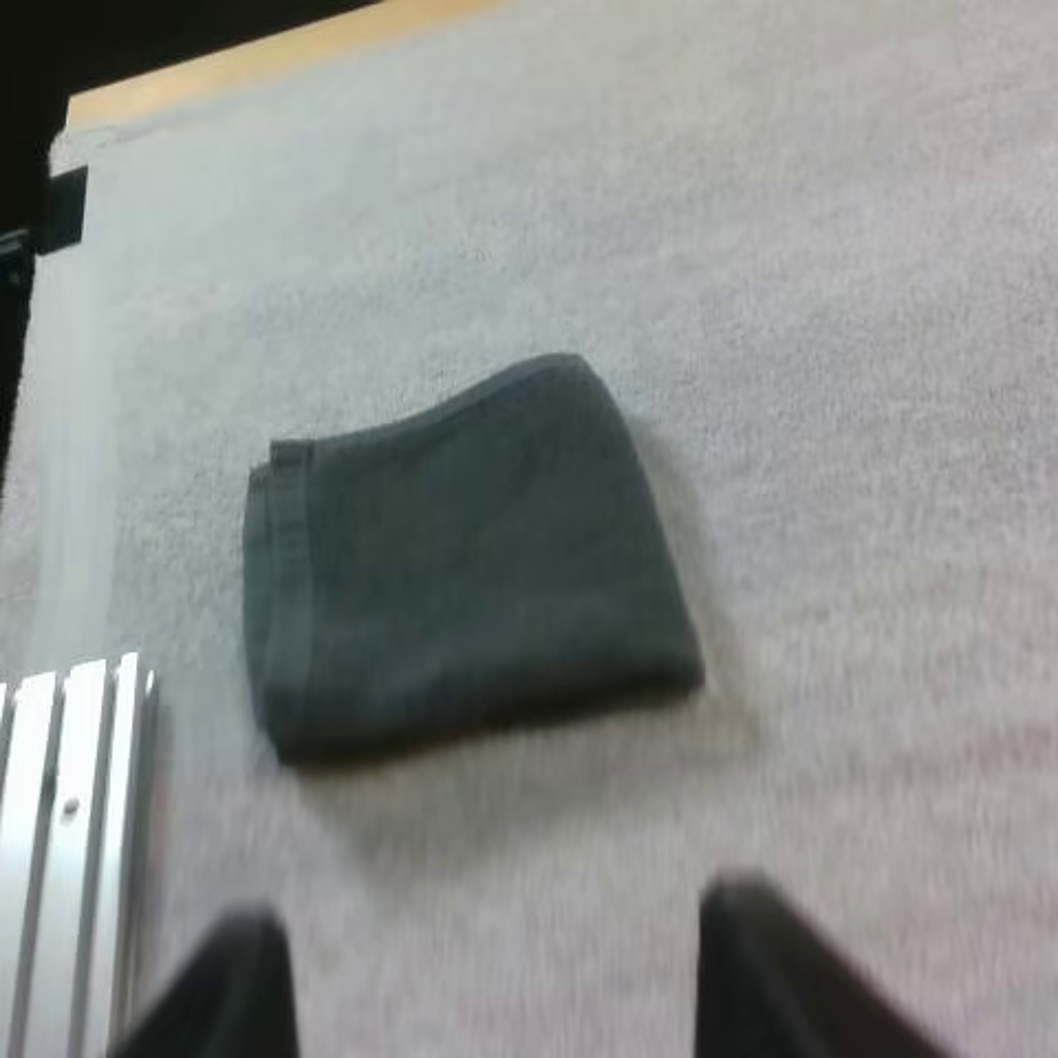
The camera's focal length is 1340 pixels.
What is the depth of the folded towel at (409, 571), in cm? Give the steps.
Actual size: about 14.7 cm
Edges: (246, 610), (655, 513)
Apparent size = sqrt((655 - 246)^2 + (610 - 513)^2) = 420 px
Distance = focal length * actual size / apparent size = 1340 * 14.7 / 420 = 46.9 cm
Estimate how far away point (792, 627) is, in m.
0.435
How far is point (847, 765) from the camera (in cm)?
40.4
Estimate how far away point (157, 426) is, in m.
0.558
